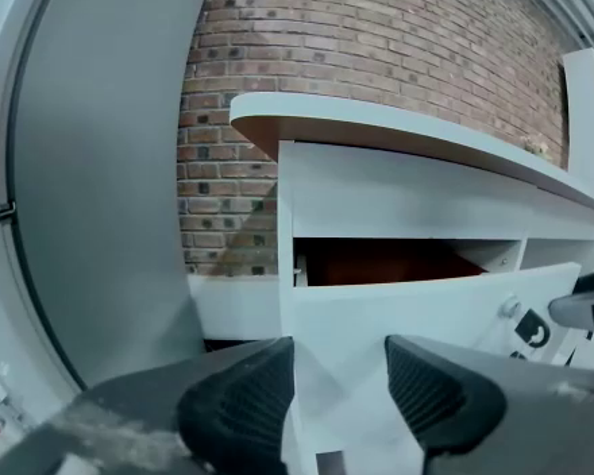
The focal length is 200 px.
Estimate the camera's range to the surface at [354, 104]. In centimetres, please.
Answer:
About 8.9 centimeters.
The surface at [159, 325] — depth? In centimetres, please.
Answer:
About 49.6 centimeters.
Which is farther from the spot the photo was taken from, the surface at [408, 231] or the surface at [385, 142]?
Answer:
The surface at [408, 231].
